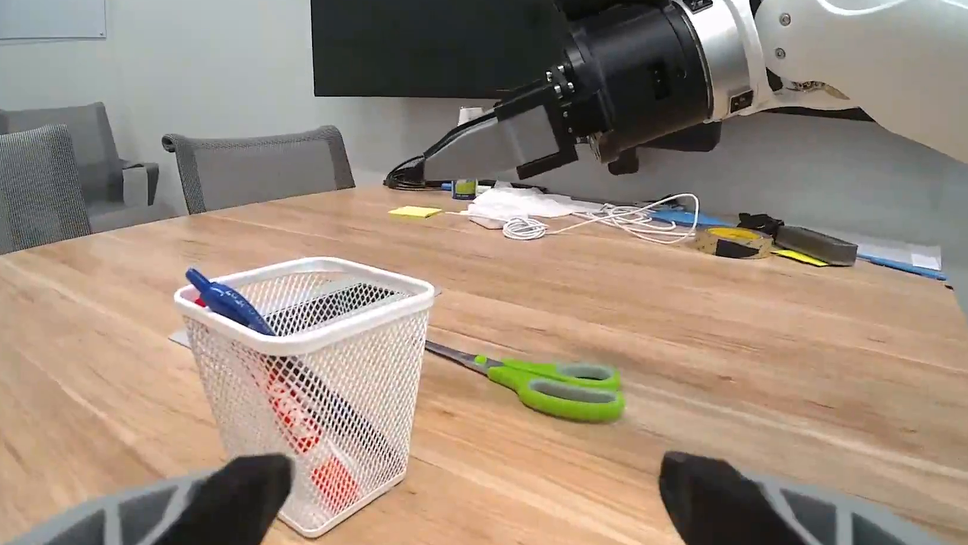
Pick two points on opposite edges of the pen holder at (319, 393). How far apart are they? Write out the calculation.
Real span ~ 13.7 cm
Opposite edges: (293, 260), (371, 500)
Apparent span = sqrt((371 - 293)**2 + (500 - 260)**2) = 252 px
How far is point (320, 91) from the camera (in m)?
1.473
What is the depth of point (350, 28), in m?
1.364
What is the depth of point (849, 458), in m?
0.342
